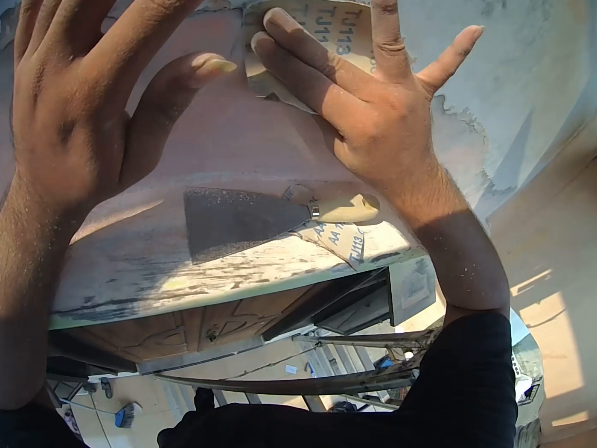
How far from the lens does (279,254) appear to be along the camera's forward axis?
0.24 metres

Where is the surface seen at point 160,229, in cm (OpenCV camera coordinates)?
(-11.9, 0.5, 20.2)

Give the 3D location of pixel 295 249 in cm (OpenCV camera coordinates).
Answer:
(-0.3, 2.4, 24.9)

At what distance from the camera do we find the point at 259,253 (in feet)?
0.76

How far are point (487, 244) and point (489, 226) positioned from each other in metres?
1.24

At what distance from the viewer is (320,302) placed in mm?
1552

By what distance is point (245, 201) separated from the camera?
24.4 cm

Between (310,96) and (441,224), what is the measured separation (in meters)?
0.16

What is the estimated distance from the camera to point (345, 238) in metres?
0.28

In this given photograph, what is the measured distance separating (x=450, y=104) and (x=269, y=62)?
22.8 centimetres

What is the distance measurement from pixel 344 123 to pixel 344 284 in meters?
1.31

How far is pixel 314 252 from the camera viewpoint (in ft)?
0.84

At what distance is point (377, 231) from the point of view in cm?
31.7

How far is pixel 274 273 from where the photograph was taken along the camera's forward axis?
0.761 ft

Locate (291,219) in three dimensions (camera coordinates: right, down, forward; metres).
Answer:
(-0.006, -0.004, 0.258)

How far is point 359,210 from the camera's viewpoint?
0.902ft
